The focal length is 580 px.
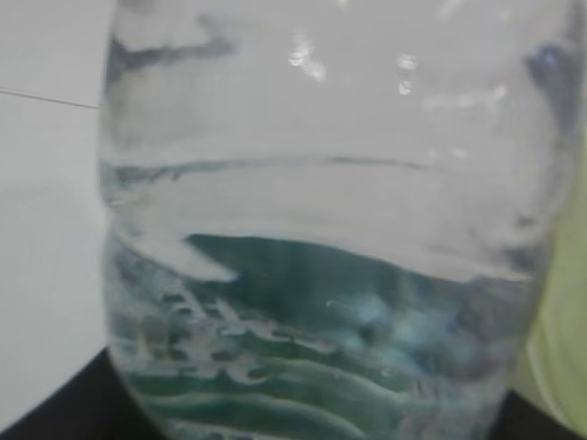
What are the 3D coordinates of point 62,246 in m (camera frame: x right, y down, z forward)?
(-0.082, 0.009, 0.204)

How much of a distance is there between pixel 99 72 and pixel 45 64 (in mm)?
32

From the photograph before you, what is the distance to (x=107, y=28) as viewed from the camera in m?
0.385

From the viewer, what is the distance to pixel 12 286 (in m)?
0.185

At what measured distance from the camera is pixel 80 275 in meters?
0.194

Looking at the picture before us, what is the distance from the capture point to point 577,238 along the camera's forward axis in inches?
9.44

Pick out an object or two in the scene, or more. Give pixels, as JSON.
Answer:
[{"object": "water bottle", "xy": [341, 237]}]

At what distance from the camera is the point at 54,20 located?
0.385m

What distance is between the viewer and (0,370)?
15.9 centimetres

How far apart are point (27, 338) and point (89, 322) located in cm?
1.8

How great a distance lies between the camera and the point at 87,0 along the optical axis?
0.424 metres

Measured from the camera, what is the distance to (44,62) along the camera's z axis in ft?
1.082

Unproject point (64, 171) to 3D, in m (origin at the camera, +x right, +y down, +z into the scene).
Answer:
(-0.098, -0.021, 0.244)

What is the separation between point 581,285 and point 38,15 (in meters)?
0.366
